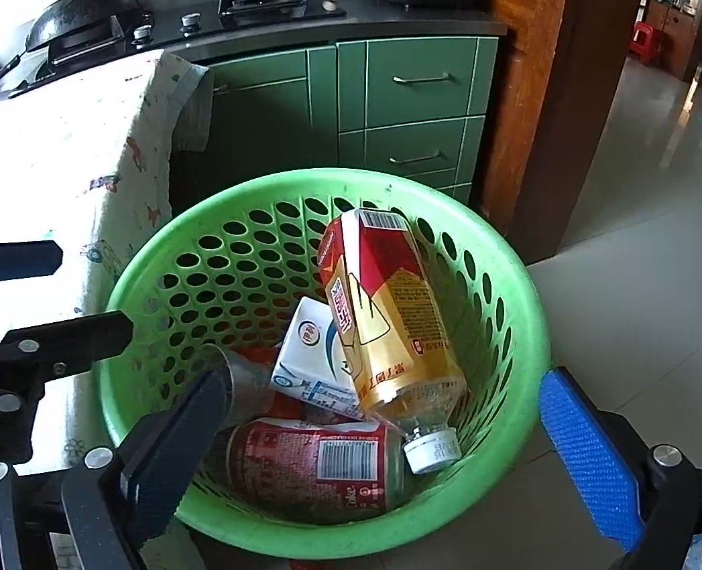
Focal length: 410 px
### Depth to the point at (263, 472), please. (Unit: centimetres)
about 24.2 centimetres

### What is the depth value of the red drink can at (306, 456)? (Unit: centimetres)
about 24.4 centimetres

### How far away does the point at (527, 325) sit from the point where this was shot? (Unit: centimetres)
about 22.4 centimetres

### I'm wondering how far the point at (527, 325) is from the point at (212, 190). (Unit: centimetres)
about 79.5 centimetres

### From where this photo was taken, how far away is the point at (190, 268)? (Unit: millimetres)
about 299 millimetres

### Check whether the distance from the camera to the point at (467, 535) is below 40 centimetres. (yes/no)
no

